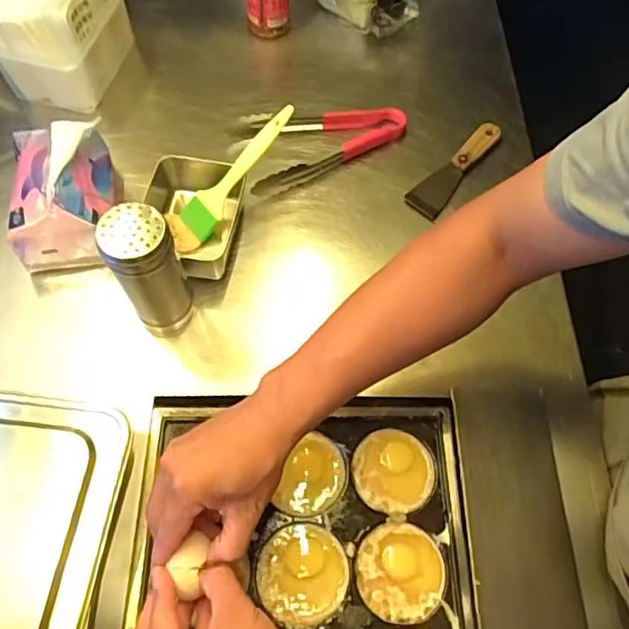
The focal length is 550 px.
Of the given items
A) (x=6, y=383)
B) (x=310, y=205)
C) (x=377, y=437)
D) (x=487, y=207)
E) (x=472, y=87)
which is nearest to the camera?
(x=487, y=207)

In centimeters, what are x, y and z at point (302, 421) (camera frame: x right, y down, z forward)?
(-0.9, 8.1, 42.3)

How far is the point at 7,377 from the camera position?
24.02 inches

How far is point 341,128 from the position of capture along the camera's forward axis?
740 mm

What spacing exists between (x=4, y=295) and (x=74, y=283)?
0.074 metres

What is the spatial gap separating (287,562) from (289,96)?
0.596m

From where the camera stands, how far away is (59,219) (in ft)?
1.898

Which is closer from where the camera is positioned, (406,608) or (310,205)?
(406,608)

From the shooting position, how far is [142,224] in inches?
19.17

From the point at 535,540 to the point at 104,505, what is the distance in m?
0.474

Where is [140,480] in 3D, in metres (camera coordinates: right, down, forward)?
(-0.162, 0.154, 0.525)

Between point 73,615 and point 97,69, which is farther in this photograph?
point 97,69

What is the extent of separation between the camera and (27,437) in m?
0.501

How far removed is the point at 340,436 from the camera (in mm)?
549

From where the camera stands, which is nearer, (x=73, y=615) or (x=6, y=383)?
(x=73, y=615)

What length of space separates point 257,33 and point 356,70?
15.8 cm

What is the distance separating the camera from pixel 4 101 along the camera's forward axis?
2.849 feet

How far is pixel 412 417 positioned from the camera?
1.852 ft

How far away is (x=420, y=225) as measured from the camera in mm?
693

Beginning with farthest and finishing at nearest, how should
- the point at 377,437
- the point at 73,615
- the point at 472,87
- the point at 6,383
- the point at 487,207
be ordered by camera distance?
1. the point at 472,87
2. the point at 6,383
3. the point at 377,437
4. the point at 73,615
5. the point at 487,207

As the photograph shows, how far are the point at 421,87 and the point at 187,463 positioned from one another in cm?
62.5

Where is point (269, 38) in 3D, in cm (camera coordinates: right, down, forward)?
(-6.7, -41.4, 81.0)

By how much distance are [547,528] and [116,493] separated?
0.478 metres
